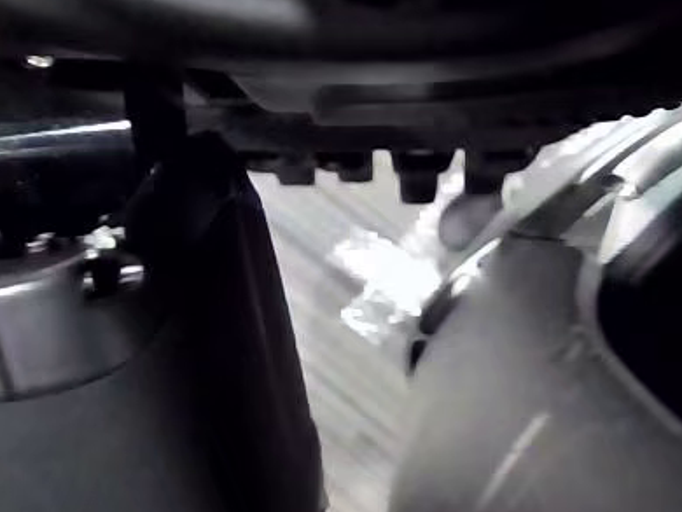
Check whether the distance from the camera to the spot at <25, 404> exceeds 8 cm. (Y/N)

N

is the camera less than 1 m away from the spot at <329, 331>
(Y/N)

Y

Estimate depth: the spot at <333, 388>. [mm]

648 mm.

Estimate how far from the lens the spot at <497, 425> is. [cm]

Roughly 12.7 cm from the viewpoint.

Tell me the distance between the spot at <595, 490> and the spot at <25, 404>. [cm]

Approximately 9.6 cm.

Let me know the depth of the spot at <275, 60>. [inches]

About 1.9 in from the camera.

